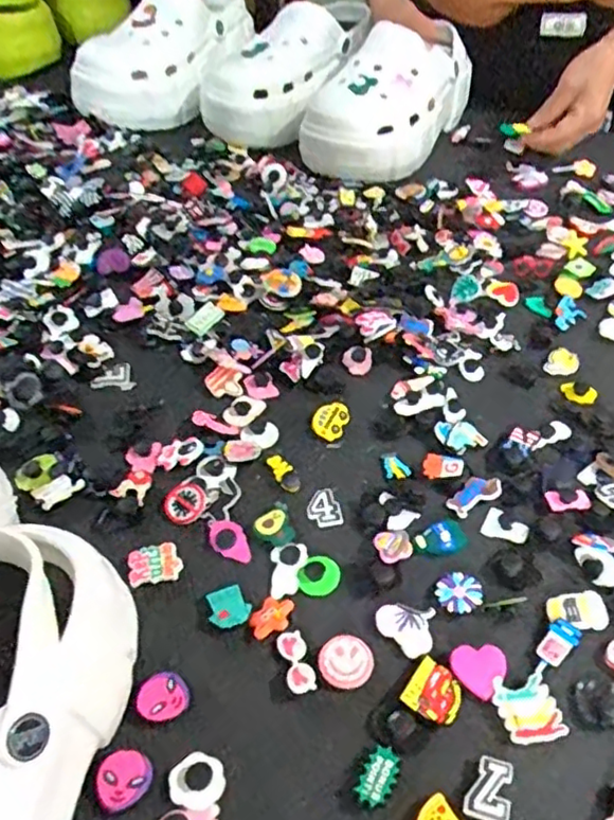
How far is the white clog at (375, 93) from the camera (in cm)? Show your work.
Opposite edges: (450, 25), (322, 175)
Physical size ≈ 20.7 cm
Size in the image = √((450 - 322)² + (175 - 25)²) = 197 px
Focal length ≈ 670 px
Depth = focal length · physical size / size in the image = 670 · 20.7 / 197 = 70.4 cm
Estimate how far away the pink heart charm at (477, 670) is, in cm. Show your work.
Opposite edges: (449, 665), (506, 665)
Physical size ≈ 2.9 cm
Size in the image = 506 - 449 = 57 px
Depth = focal length · physical size / size in the image = 670 · 2.9 / 57 = 34.1 cm
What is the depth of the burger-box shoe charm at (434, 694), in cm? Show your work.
Opposite edges: (410, 677), (459, 710)
Physical size ≈ 2.9 cm
Size in the image = √((459 - 410)² + (710 - 677)²) = 59 px
Depth = focal length · physical size / size in the image = 670 · 2.9 / 59 = 32.9 cm
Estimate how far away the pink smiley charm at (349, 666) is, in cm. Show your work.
Opposite edges: (316, 663), (374, 663)
Physical size ≈ 2.9 cm
Size in the image = 374 - 316 = 58 px
Depth = focal length · physical size / size in the image = 670 · 2.9 / 58 = 33.5 cm
